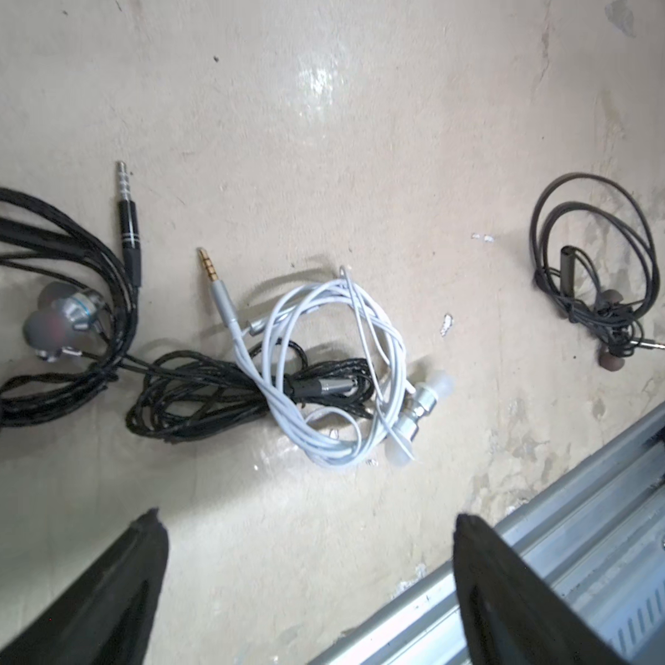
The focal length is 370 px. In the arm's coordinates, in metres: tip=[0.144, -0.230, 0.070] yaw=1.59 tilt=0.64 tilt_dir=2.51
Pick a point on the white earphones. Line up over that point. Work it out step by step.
White earphones: at (280, 408)
Where the gripper would land: (254, 462)
Error right in the image: about 0.003 m
Error up in the image: about 0.024 m
Image right, in the arm's axes = (cos(yaw), sin(yaw)) = (cos(1.59), sin(1.59)) = (-0.019, 1.000)
Image up, in the arm's axes = (-sin(yaw), cos(yaw)) = (-1.000, -0.019)
Move = error right * image right + error up * image up = 0.003 * (-0.019, 1.000) + 0.024 * (-1.000, -0.019) = (-0.024, 0.003) m
Goal = tip + move = (0.144, -0.230) + (-0.024, 0.003) = (0.120, -0.227) m
Length of the move = sqrt((-0.024)^2 + 0.003^2) = 0.024 m
Lined up before the move (within 0.02 m)? 0.024 >= 0.02, so no
